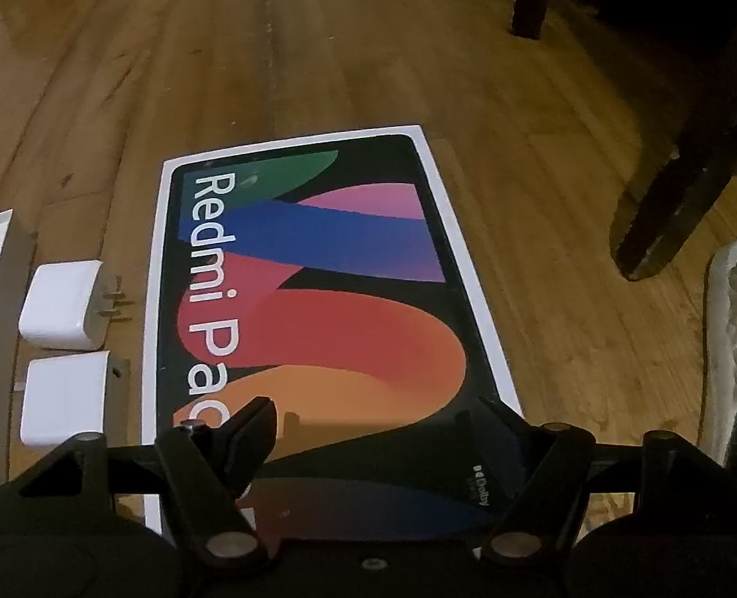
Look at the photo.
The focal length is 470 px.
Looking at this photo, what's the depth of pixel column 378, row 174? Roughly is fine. ~280 millimeters
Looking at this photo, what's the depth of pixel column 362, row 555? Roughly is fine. ~56 millimeters
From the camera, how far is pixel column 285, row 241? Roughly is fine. ~254 millimeters
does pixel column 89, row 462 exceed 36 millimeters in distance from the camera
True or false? True
